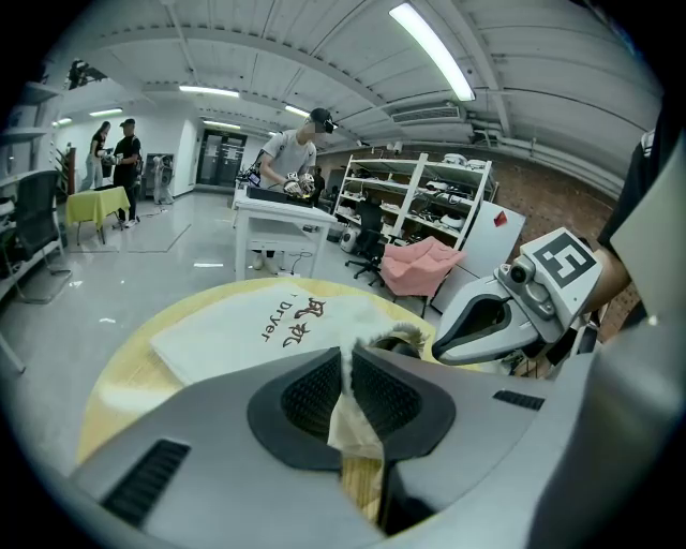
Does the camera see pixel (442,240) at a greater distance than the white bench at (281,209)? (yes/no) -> yes
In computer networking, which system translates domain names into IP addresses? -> DNS (Domain Name System)
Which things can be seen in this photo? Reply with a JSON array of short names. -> ["grippers", "white cloth bag", "round yellow table", "white table", "people", "shelving unit", "pink-covered chair", "office chair", "ceiling lights", "brick wall"]
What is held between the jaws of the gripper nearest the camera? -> Part of a white cloth bag
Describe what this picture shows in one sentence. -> In a fisheye view of a bright workshop, a gripper pinches a white cloth bag on a round table while a second gripper is close by and people stand in the background.
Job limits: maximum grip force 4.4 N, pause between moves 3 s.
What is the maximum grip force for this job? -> The maximum grip force is 4.4 N.
